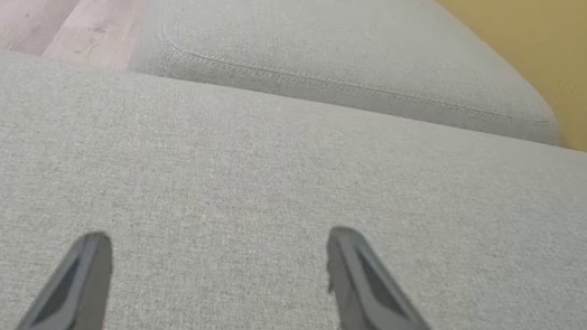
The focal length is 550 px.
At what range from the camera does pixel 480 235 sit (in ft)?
1.128

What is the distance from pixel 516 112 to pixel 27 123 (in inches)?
23.85

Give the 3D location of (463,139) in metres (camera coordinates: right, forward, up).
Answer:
(0.142, 0.492, 0.021)

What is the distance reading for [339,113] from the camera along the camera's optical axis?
1.576 ft

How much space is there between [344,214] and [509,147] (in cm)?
24.1

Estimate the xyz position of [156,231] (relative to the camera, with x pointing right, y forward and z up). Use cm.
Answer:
(-7.0, 27.3, -3.4)

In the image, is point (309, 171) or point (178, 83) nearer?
point (309, 171)

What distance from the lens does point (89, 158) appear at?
31.4cm

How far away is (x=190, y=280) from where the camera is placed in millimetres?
251

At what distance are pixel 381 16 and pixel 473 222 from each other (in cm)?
53.7

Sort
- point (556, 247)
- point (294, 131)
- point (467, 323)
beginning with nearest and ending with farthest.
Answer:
point (467, 323)
point (556, 247)
point (294, 131)

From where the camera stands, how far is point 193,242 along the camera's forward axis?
273 mm

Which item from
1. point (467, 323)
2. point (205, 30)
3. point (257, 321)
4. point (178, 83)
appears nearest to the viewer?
point (257, 321)

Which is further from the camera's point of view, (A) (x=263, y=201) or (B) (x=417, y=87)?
(B) (x=417, y=87)

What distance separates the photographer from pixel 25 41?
4.402 ft

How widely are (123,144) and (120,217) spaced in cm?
7.6

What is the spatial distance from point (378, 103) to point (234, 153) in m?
0.356

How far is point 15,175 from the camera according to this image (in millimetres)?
284

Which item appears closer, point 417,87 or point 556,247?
point 556,247

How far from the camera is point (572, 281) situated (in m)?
0.329

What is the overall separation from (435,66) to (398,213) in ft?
1.445

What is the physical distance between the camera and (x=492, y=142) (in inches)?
20.01

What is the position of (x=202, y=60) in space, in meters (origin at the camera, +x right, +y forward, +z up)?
(-0.107, 0.636, 0.121)
